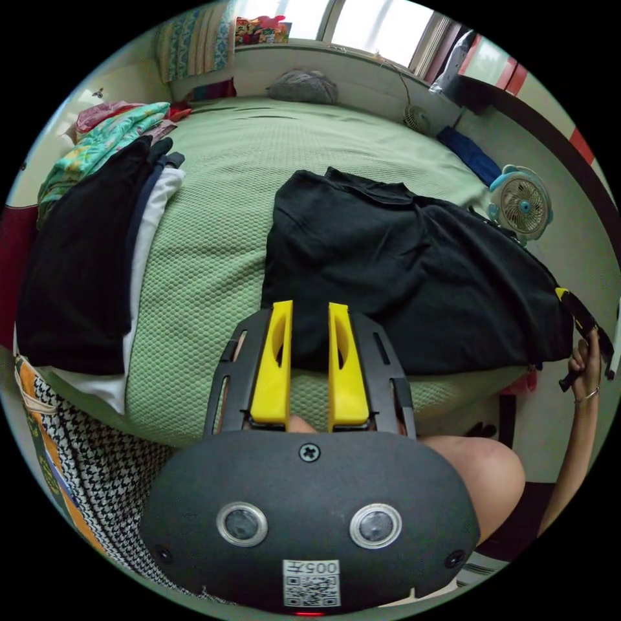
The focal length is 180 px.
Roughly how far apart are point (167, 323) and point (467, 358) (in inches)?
16.28

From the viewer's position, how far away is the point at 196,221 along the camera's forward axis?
20.7 centimetres

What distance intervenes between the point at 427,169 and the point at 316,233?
21.38 inches

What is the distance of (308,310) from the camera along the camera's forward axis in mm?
202

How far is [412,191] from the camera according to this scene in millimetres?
339

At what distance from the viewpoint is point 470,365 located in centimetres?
21.0

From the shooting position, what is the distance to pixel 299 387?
182 mm

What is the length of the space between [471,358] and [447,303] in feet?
0.32

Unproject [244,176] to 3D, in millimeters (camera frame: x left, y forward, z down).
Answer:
(123, 252, -243)

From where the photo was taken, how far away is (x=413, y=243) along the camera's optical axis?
0.24 metres

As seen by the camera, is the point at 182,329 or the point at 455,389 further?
the point at 455,389

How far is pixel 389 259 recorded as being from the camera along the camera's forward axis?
0.23 metres

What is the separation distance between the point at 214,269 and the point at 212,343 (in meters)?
0.09

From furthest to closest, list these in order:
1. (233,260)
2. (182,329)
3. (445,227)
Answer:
(445,227), (233,260), (182,329)

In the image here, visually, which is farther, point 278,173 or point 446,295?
point 278,173

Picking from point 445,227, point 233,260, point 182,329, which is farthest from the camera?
point 445,227

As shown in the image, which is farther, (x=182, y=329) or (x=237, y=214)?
(x=237, y=214)

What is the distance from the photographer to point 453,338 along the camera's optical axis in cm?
21.6

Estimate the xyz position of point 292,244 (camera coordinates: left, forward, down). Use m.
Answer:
(0.028, 0.213, -0.086)

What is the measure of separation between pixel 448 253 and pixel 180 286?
0.40 meters

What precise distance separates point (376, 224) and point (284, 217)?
0.437ft

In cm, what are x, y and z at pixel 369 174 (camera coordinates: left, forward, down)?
(-12.2, 32.1, -30.8)

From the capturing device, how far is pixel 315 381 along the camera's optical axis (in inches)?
7.36
